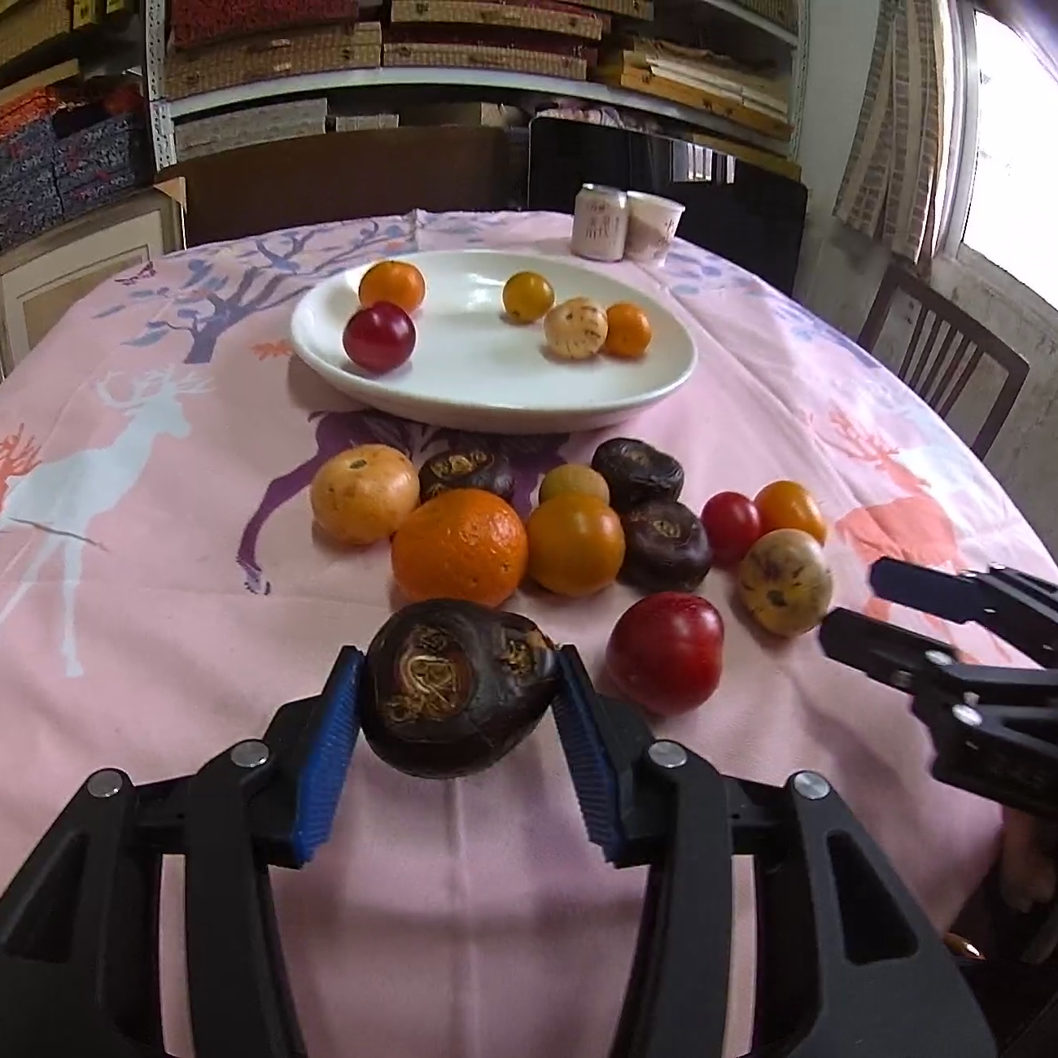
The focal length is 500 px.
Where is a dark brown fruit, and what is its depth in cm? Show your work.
Pixel: (461, 677)
Edges: (366, 677), (548, 706)
Size in the image = √((548 − 366)² + (706 − 677)²) = 184 px
Physical size ≈ 4.1 cm
Depth = focal length × physical size / size in the image = 500 × 4.1 / 184 = 11.1 cm
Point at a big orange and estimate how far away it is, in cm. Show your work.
Pixel: (461, 545)
Edges: (392, 541), (527, 551)
Size in the image = √((527 − 392)² + (551 − 541)²) = 135 px
Physical size ≈ 4.4 cm
Depth = focal length × physical size / size in the image = 500 × 4.4 / 135 = 16.3 cm
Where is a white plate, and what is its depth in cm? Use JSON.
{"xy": [474, 373], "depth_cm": 28.5}
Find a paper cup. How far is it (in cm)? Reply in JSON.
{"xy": [651, 215], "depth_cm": 46.4}
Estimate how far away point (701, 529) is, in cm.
18.4
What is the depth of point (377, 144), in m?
0.937
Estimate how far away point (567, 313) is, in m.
0.280
